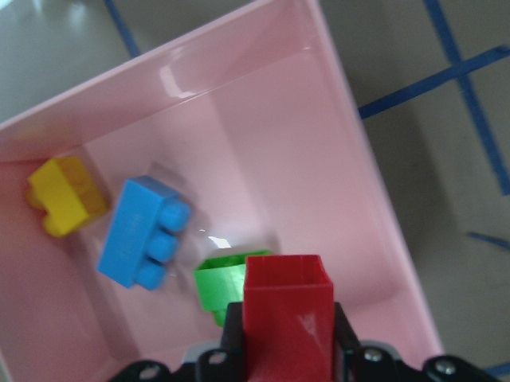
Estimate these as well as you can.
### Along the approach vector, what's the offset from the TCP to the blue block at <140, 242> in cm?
16.4 cm

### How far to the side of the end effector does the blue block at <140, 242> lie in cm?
left: 11.4 cm

